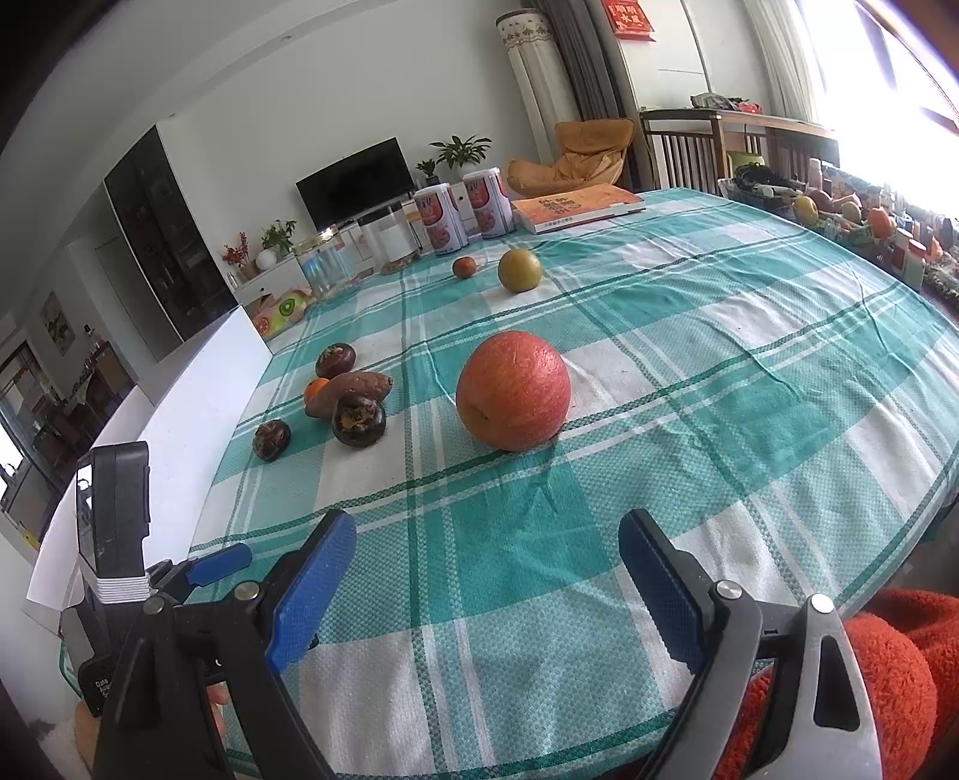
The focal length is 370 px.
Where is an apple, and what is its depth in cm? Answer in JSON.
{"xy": [514, 380], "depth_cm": 19.1}
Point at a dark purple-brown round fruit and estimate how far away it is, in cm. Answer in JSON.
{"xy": [271, 437], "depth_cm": 29.4}
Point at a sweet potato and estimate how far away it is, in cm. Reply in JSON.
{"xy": [367, 383], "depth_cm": 28.8}
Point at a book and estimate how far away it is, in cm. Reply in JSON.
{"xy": [551, 212], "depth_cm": 54.0}
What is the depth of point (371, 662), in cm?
14.8
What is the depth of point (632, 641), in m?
0.127
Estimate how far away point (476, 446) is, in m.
0.240
